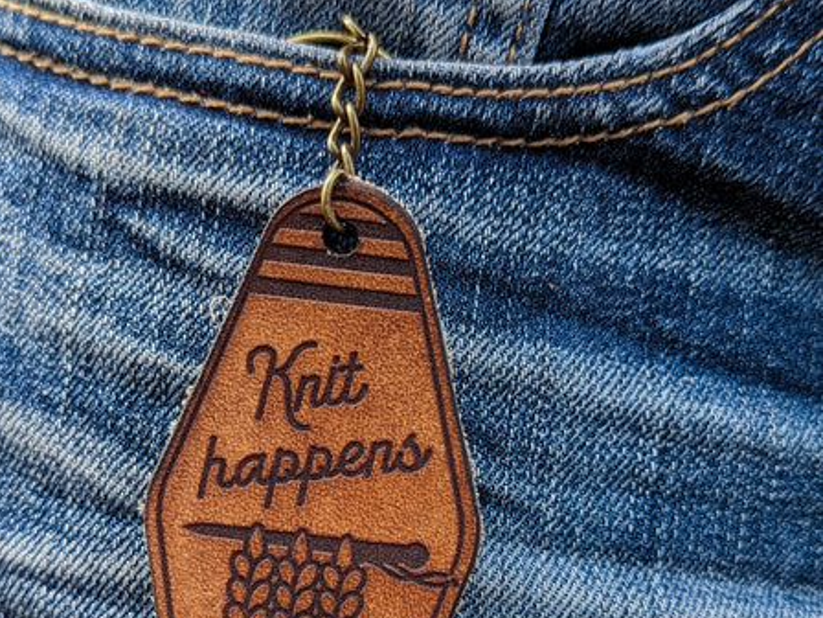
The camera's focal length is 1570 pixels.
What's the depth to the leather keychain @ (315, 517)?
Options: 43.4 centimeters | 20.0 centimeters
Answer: 20.0 centimeters
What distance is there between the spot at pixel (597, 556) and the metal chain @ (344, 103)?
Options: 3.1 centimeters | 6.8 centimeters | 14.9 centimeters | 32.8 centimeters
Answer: 6.8 centimeters
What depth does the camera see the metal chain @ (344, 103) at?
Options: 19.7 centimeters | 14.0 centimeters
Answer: 19.7 centimeters
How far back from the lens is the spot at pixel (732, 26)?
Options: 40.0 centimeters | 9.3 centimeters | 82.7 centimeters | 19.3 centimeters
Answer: 19.3 centimeters
